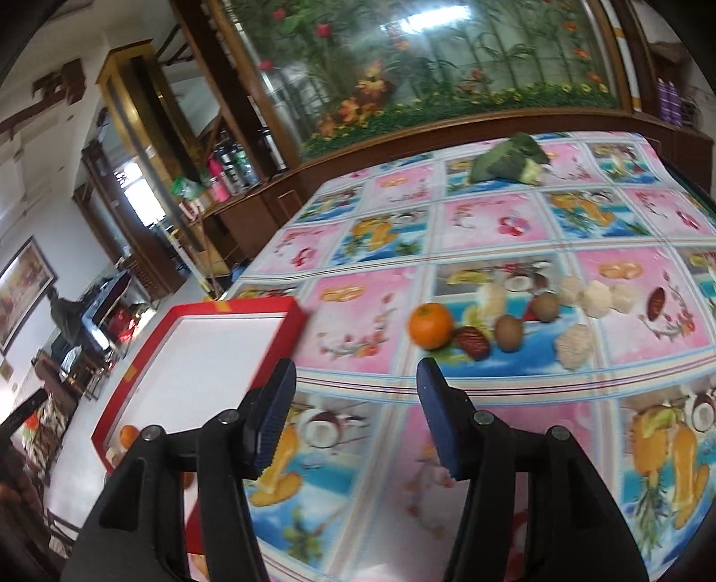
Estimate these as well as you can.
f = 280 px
I need the width of the orange at <431, 324>. Report lengths in meters. Answer in JSON.
Answer:
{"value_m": 0.033}
Find the depth of the orange at <431, 324>. Report lengths in meters. Answer in JSON.
Answer:
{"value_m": 0.188}
